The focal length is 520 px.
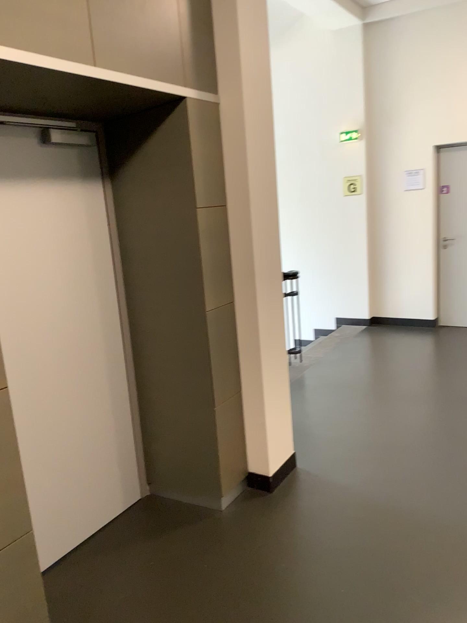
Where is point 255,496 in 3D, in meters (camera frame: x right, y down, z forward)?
(0.13, 1.05, 2.84)

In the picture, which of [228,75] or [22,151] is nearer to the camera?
[22,151]

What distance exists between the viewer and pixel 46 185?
7.50ft

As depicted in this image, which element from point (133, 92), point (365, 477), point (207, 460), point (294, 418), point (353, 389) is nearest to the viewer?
point (133, 92)

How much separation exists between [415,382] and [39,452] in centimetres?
307

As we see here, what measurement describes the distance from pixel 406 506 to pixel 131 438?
1.49 metres

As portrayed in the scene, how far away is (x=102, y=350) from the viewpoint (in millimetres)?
2621

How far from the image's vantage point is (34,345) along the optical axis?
7.48 ft

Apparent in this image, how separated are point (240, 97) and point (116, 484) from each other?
208 centimetres

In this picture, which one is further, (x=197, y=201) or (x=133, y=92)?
(x=197, y=201)

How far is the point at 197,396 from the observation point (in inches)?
106

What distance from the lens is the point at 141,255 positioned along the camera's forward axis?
2664mm

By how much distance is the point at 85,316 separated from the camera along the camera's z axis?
2.52m

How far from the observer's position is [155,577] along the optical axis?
89.6 inches

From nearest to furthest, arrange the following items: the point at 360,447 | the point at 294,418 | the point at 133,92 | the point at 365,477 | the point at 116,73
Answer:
the point at 116,73, the point at 133,92, the point at 365,477, the point at 360,447, the point at 294,418

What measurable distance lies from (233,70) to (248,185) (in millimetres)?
537

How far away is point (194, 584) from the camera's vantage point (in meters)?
2.22

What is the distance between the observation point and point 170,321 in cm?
267

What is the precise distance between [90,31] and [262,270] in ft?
4.52

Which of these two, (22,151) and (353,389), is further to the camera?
(353,389)

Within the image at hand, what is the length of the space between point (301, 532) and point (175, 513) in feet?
2.25

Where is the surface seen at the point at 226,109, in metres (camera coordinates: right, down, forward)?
(-0.03, -0.94, 2.50)

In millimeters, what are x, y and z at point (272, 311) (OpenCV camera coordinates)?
(216, 37, 2797)
